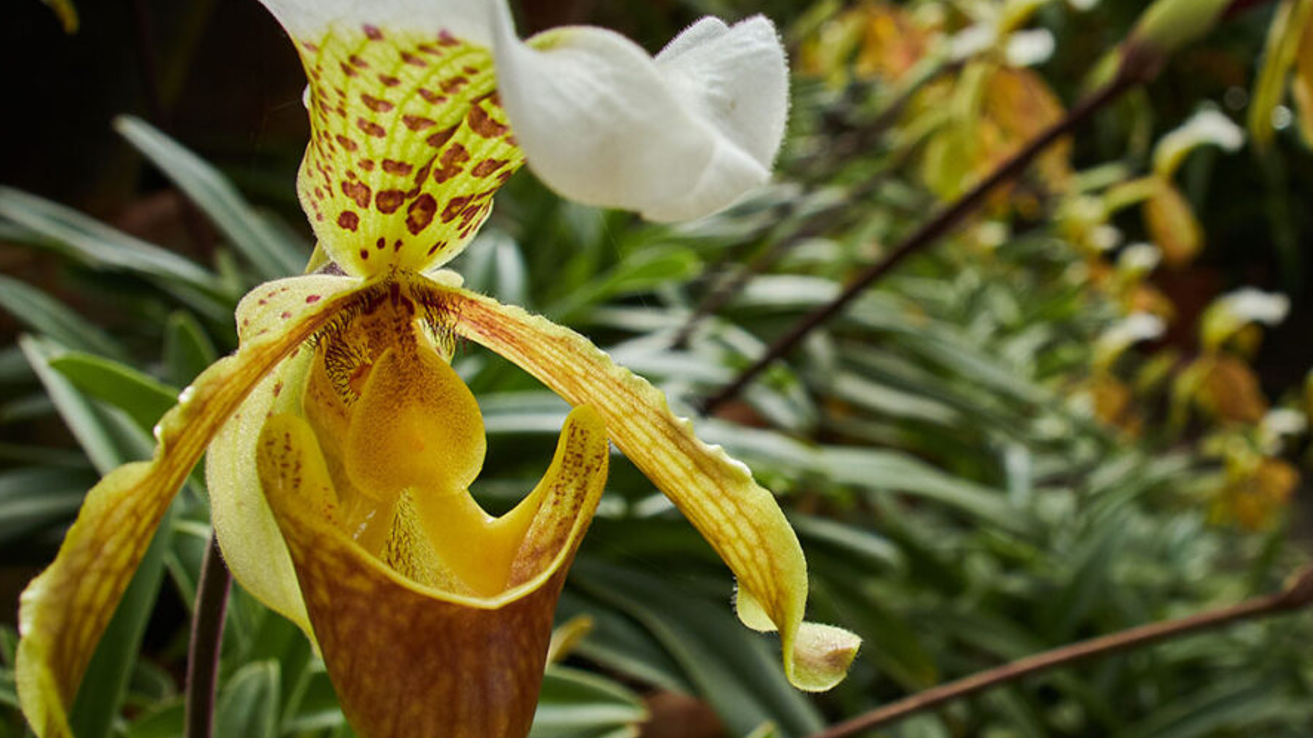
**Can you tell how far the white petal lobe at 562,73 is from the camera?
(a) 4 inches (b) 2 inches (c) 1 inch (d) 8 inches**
(a) 4 inches

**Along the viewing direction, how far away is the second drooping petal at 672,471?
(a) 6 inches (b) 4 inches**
(a) 6 inches

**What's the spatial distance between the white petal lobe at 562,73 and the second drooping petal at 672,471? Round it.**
2 inches

